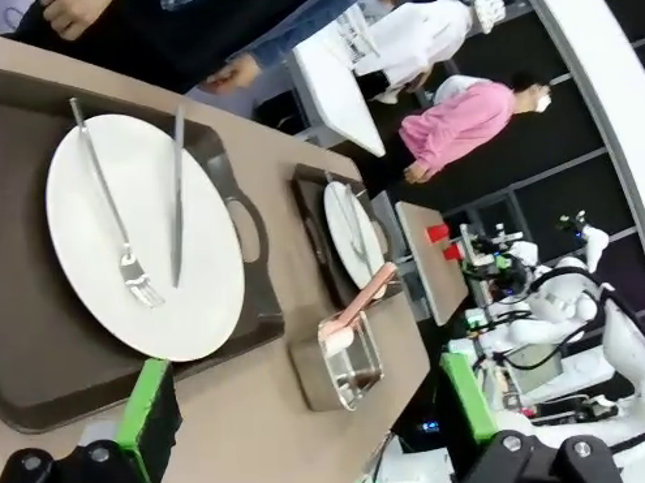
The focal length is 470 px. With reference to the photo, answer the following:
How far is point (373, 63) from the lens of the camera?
2408 millimetres

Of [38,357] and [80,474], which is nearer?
[80,474]

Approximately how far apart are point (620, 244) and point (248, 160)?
448.7 cm

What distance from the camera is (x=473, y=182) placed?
4.656m

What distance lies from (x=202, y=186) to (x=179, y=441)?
0.945 ft

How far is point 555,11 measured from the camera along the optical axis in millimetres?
3901

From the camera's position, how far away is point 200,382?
1.457 feet

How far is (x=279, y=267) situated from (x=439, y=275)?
1.785m

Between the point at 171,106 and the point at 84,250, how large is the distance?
28.7 cm

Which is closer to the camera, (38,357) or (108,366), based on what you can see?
(38,357)

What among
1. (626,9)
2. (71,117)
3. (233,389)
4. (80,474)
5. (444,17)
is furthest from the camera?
(626,9)

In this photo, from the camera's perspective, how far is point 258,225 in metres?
0.618

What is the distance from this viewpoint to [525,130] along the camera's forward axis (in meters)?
4.362

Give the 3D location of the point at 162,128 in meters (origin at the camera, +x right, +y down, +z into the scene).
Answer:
(-0.184, -0.131, 0.514)

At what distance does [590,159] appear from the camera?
13.453 feet

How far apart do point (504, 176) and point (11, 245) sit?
4.738 m

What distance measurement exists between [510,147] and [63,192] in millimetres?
4702

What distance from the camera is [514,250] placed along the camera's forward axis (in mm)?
1128

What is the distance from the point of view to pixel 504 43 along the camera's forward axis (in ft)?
14.149

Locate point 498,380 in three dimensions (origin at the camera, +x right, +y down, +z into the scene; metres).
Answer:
(1.083, 0.852, 2.689)

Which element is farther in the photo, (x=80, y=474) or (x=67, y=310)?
(x=67, y=310)

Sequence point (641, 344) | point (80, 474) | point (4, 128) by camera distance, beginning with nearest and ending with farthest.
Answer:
point (80, 474)
point (4, 128)
point (641, 344)

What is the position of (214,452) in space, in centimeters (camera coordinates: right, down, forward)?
(-10.3, 20.5, 42.1)
